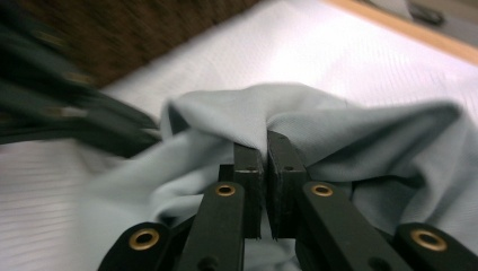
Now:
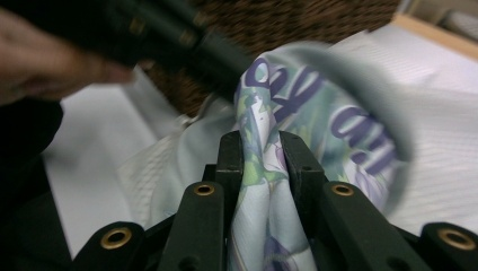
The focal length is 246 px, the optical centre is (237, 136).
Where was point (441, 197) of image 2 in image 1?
hidden
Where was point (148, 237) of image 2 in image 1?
on the gripper
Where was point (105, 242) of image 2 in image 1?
on the gripper
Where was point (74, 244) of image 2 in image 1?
out of view
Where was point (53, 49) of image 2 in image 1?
out of view
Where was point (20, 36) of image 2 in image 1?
out of view
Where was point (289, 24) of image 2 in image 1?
out of view
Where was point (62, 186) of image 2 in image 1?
out of view
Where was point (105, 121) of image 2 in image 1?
out of view
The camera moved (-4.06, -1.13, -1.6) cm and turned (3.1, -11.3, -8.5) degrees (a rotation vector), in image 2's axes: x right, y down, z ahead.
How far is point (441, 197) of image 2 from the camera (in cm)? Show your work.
Match in image 1: hidden, so can't triangulate
Depth by eye ≈ 19.8 cm
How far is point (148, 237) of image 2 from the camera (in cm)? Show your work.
Match in image 1: it moves with the camera, so can't triangulate
Depth by eye ≈ 6.4 cm
